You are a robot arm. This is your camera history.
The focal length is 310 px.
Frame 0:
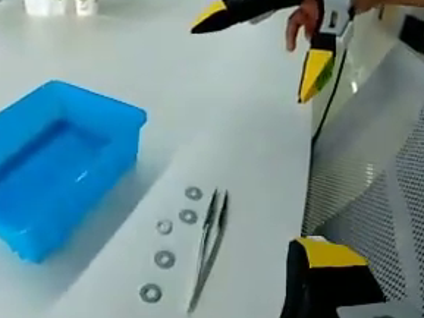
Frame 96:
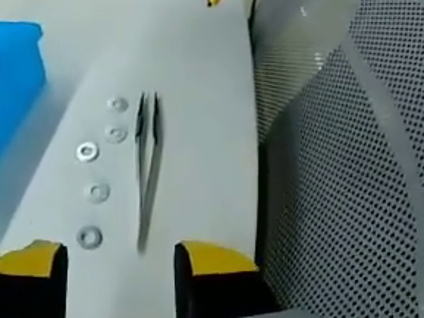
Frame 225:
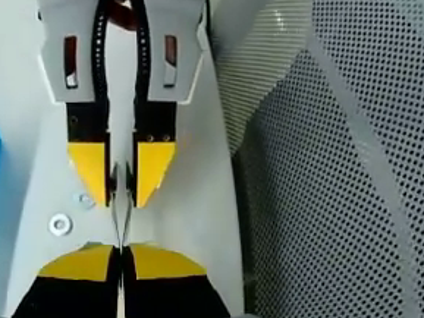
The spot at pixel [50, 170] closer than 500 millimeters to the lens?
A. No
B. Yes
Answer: B. Yes
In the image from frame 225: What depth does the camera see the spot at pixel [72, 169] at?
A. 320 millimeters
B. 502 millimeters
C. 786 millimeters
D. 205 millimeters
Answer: D. 205 millimeters
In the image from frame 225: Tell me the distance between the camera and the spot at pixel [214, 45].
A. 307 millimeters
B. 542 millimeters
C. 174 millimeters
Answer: A. 307 millimeters
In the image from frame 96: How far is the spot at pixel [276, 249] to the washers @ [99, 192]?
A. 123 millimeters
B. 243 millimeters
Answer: A. 123 millimeters
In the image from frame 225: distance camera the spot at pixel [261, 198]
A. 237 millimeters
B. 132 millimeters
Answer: A. 237 millimeters
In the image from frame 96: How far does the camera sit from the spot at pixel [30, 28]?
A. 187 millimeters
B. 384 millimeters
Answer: A. 187 millimeters
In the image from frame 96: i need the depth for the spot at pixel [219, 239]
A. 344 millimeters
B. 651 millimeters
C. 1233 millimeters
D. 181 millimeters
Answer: D. 181 millimeters
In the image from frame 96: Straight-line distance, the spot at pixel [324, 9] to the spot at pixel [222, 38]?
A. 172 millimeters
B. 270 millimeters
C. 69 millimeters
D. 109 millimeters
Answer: D. 109 millimeters
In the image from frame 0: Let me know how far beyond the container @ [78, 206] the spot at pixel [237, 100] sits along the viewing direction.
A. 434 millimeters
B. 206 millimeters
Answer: B. 206 millimeters
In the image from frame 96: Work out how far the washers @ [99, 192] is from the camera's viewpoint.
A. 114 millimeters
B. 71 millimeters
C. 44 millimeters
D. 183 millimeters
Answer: D. 183 millimeters
